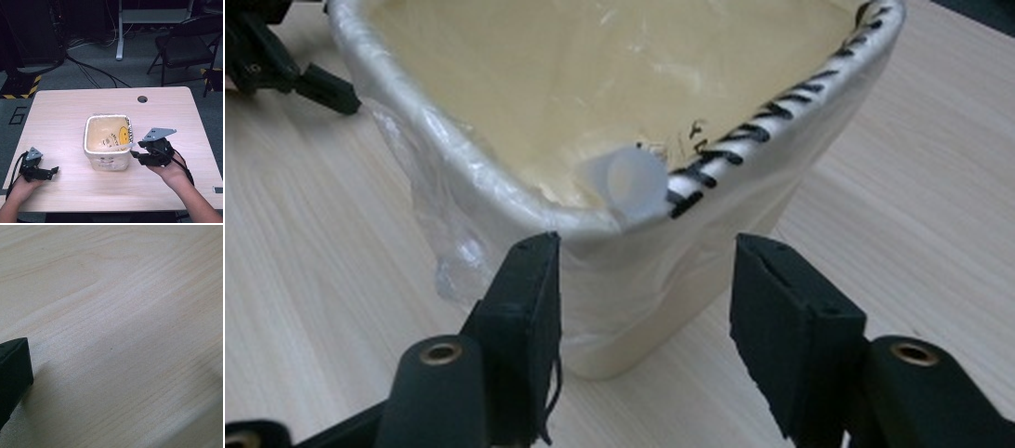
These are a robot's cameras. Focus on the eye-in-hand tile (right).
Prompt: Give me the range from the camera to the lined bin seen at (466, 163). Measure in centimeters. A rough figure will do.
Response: ~13 centimeters.

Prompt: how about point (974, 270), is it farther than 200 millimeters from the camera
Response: Yes.

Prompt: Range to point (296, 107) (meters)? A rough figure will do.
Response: ~0.36 meters.

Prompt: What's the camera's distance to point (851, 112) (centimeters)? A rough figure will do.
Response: ~17 centimeters.

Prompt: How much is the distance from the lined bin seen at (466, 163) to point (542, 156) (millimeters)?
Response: ~187 millimeters.

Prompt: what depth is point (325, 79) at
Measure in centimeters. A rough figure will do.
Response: ~33 centimeters.

